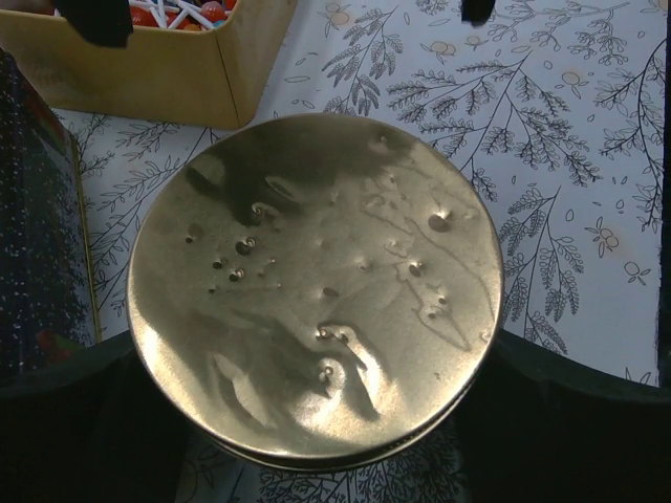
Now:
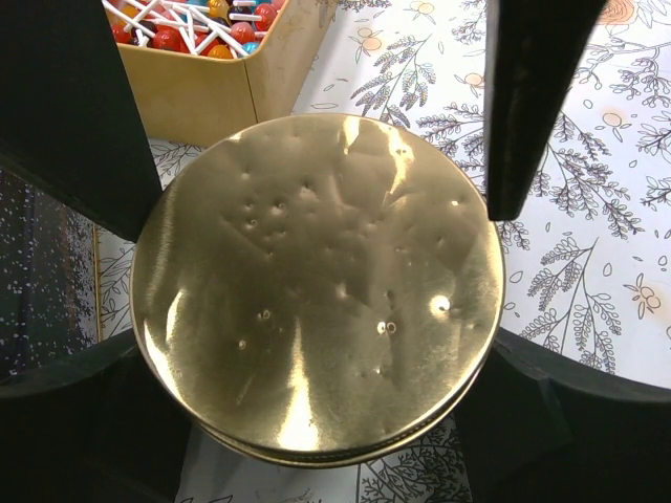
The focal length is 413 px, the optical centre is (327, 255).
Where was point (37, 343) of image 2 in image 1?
[36, 303]
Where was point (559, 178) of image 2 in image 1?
[522, 135]
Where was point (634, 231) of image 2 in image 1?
[593, 179]
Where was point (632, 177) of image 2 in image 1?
[590, 130]
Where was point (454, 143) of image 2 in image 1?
[423, 107]
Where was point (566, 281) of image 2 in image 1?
[532, 227]
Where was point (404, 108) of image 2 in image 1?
[373, 77]
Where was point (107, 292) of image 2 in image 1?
[96, 264]
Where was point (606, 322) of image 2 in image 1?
[569, 262]
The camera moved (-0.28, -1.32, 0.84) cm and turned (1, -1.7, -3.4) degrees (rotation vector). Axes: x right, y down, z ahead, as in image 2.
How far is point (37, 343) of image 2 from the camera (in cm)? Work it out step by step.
In image 1: (36, 303)
Lens distortion: small
With the camera's turn undone = (36, 303) rotated by (-1, 1.7, 3.4) degrees = (51, 293)
Shift in y = 293 - 343 = -50 px
Pixels from centre = 293 - 255 = 38 px
Depth = (focal length * move down - pixels from centre * move ahead) / shift = (413 * (-1.32) - 38 * 0.84) / (-50) = (-545.16 - 31.92) / (-50) = -577.08 / (-50) = 11.5 cm
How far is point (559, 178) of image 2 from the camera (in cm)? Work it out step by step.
In image 1: (522, 135)
Lens distortion: small
With the camera's turn undone = (522, 135) rotated by (-1, 1.7, 3.4) degrees = (543, 153)
Shift in y = 153 - 178 = -25 px
Pixels from centre = 153 - 255 = -102 px
Depth = (focal length * move down - pixels from centre * move ahead) / shift = (413 * (-1.32) - (-102) * 0.84) / (-25) = (-545.16 - (-85.68)) / (-25) = -459.48 / (-25) = 18.4 cm
